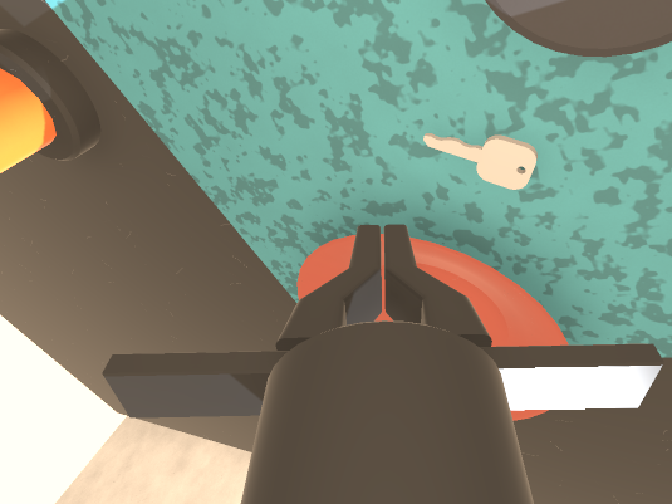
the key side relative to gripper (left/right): Right.
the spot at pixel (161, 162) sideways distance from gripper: Left by 15.4 cm.
